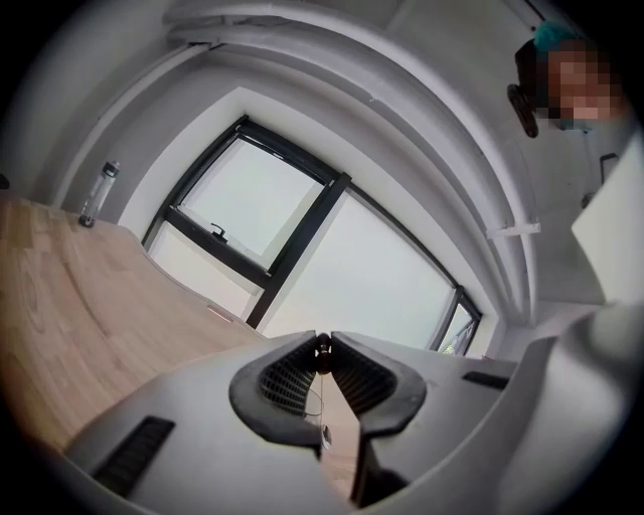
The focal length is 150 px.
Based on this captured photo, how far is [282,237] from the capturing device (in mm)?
985

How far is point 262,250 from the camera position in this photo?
95.5 cm

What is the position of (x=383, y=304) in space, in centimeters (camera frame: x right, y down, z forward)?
(50.6, 38.2, 114.8)

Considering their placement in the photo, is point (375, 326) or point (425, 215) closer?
point (425, 215)

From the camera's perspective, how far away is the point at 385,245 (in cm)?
117.5

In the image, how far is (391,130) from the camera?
0.73 metres

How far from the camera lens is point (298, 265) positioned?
3.268 ft

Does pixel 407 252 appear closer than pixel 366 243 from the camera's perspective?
No

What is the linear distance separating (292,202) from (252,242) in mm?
386

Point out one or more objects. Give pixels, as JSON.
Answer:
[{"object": "spoon", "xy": [326, 438]}, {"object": "clear bottle", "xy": [97, 191]}]

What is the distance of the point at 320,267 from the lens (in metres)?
1.04

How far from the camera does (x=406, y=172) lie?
0.84 meters

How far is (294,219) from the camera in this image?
3.303 ft

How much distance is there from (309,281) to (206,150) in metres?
1.19

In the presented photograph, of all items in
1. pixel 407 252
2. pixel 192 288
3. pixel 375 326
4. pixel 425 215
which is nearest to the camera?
pixel 192 288

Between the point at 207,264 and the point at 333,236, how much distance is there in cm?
86.9

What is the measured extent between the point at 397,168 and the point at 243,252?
1.13 m

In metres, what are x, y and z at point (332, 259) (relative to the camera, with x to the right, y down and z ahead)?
(0.079, 0.013, 1.064)
